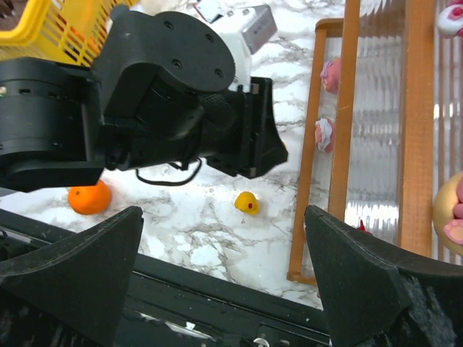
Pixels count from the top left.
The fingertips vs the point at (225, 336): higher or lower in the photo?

higher

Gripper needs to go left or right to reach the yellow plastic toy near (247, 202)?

right

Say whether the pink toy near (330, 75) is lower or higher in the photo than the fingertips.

higher

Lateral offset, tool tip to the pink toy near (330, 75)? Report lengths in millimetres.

173mm right

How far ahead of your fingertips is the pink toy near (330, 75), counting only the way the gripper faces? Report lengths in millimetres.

about 356mm

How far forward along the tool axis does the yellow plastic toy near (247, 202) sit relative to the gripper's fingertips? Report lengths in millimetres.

about 190mm

